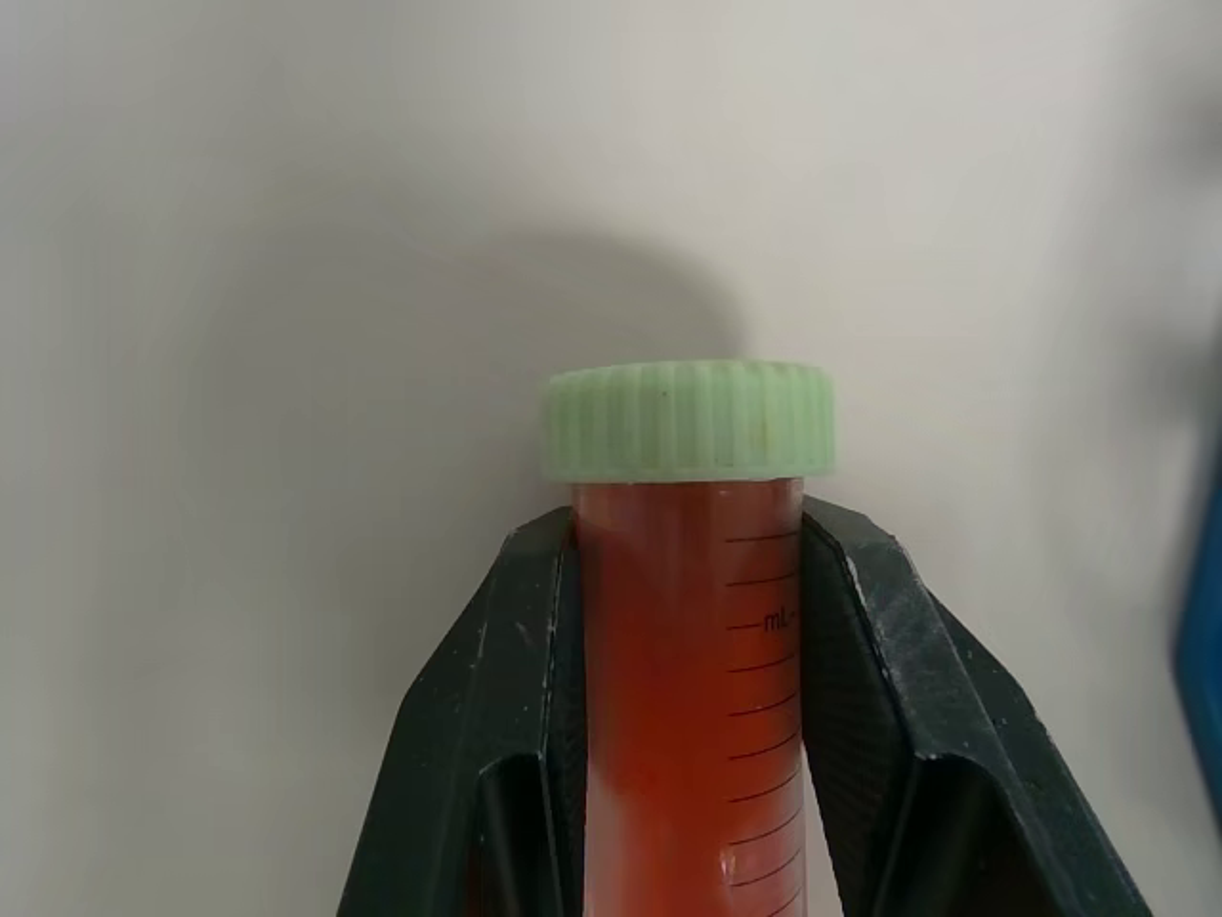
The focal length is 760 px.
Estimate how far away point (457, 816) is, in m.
0.057
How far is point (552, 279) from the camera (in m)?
0.099
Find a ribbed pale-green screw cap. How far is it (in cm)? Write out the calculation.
Pixel: (701, 419)
Opposite edges: (545, 425), (832, 417)
Apparent span = √((832 - 545)² + (425 - 417)²) = 287 px
Actual span ≈ 3.1 cm
Depth = focal length × actual span / apparent span = 760 × 3.1 / 287 = 8.2 cm
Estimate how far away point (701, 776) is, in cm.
8.2
